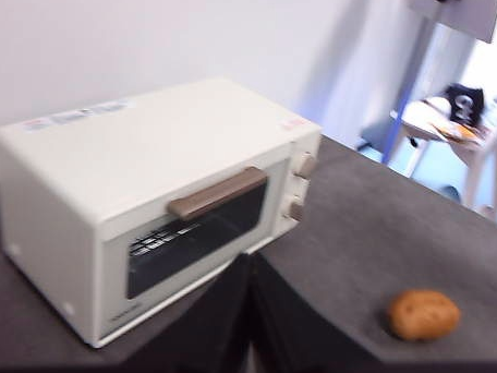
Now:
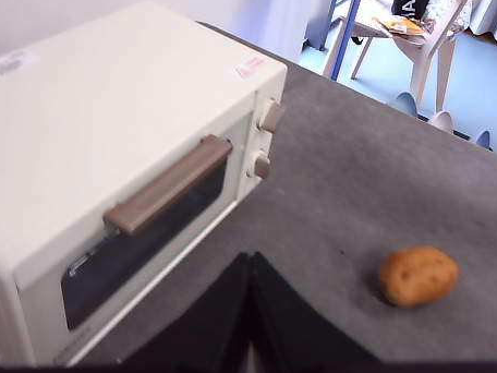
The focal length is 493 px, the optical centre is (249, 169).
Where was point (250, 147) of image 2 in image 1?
[286, 191]
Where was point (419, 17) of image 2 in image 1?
[473, 125]
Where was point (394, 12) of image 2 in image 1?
[449, 119]
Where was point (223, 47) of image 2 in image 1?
[272, 110]
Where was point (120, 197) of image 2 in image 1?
[181, 194]
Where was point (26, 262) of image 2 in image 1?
[112, 220]
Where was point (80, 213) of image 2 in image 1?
[151, 196]
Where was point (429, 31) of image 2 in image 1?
[483, 137]
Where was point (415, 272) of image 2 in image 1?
[418, 307]
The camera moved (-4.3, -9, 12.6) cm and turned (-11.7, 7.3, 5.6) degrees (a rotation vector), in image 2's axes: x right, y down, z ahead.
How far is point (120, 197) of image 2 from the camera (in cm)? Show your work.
In image 1: (181, 194)
Lens distortion: small
Corrected for the turn = (181, 194) rotated by (11.7, -7.3, -5.6) degrees = (112, 102)
Shift in y = 102 - 197 = -95 px
Pixels from centre = 102 - 169 = -67 px
Depth = (focal length * move down - pixels from centre * move ahead) / shift = (493 * (-9) - (-67) * 12.6) / (-95) = (-4437 - (-844.2)) / (-95) = -3592.8 / (-95) = 37.8 cm
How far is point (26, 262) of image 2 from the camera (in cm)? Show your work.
In image 1: (112, 220)
Lens distortion: small
Corrected for the turn = (112, 220) rotated by (11.7, -7.3, -5.6) degrees = (43, 136)
Shift in y = 136 - 262 = -126 px
Pixels from centre = 136 - 169 = -33 px
Depth = (focal length * move down - pixels from centre * move ahead) / shift = (493 * (-9) - (-33) * 12.6) / (-126) = (-4437 - (-415.8)) / (-126) = -4021.2 / (-126) = 31.9 cm
